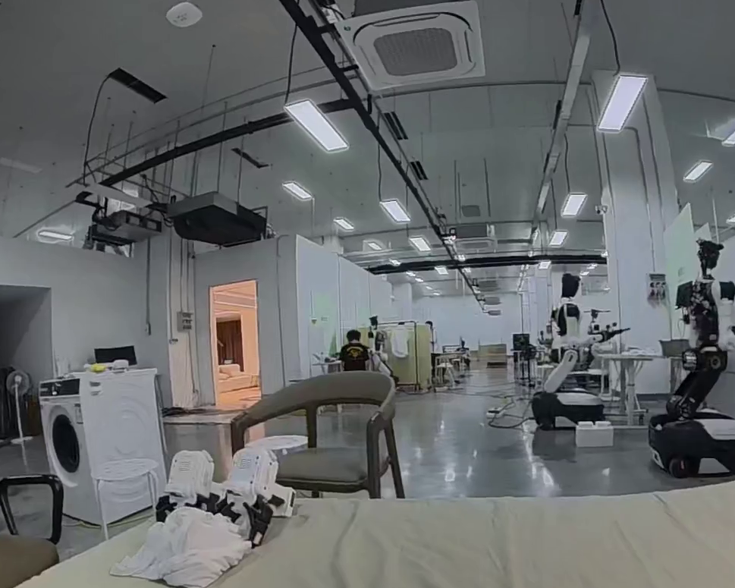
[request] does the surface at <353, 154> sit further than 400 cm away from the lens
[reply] yes
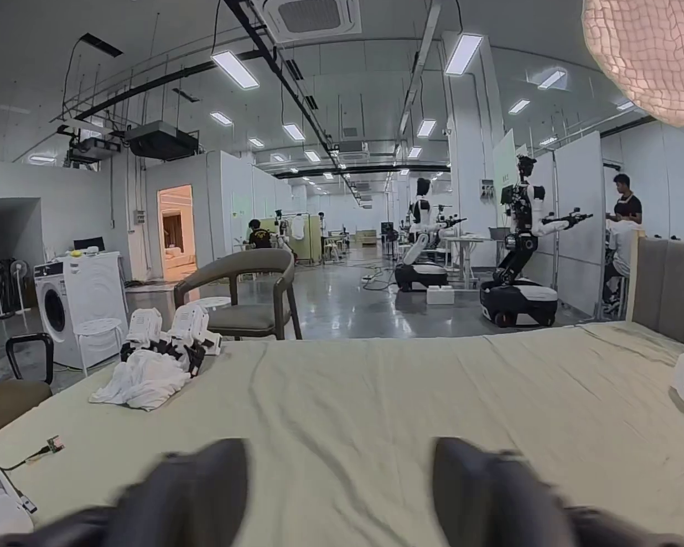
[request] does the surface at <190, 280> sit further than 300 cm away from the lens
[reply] no
